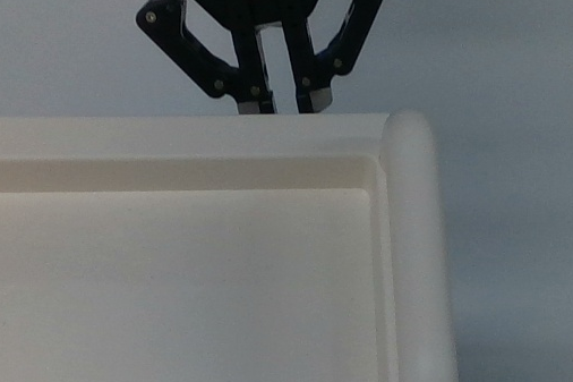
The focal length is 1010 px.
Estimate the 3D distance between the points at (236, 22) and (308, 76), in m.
0.046
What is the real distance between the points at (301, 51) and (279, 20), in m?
0.019
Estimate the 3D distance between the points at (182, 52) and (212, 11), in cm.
2.6
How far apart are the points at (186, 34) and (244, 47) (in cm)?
3.2
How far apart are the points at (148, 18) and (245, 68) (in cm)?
5.4
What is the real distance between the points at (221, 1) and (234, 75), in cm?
3.9
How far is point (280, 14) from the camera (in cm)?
50.1
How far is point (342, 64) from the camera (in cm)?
51.5
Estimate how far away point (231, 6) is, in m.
0.499
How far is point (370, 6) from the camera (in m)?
0.505
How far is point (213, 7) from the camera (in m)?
0.505
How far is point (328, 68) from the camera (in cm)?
52.3
